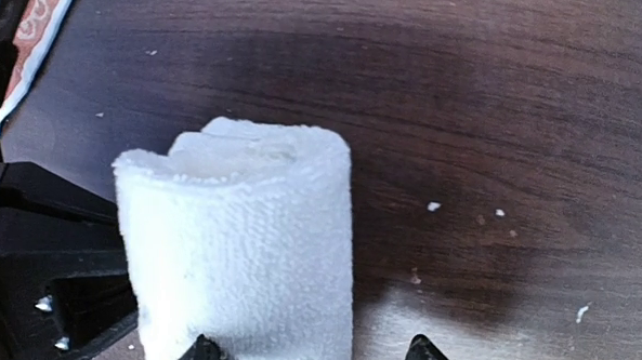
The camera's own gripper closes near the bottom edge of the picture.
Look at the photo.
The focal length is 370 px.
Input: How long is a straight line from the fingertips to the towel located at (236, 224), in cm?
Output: Roughly 4.7 cm.
